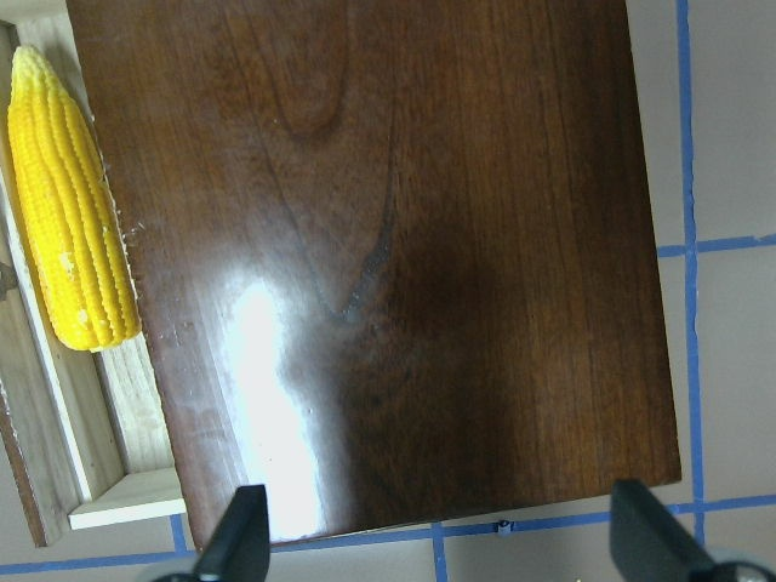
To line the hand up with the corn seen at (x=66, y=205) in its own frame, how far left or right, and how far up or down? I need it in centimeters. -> Go 20.0 centimeters to the left and 8.9 centimeters up.
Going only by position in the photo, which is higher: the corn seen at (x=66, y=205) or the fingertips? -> In the photo, the corn seen at (x=66, y=205) appears higher than the fingertips.
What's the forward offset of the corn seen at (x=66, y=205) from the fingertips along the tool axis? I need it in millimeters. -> Looks like 171 millimeters.
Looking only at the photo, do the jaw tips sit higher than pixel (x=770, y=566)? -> Yes.
